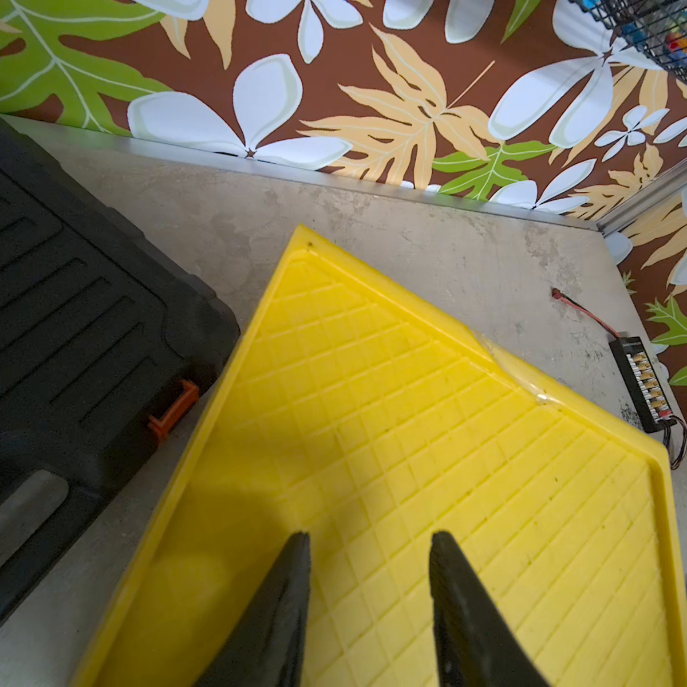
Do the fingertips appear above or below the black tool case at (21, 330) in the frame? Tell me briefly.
The fingertips appear below the black tool case at (21, 330) in the frame.

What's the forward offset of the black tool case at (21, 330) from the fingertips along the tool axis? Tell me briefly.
Approximately 12.0 centimetres.

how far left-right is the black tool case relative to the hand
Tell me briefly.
Close to 18.6 centimetres to the left.

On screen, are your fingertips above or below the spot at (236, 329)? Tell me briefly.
In the picture, the fingertips are below the spot at (236, 329).

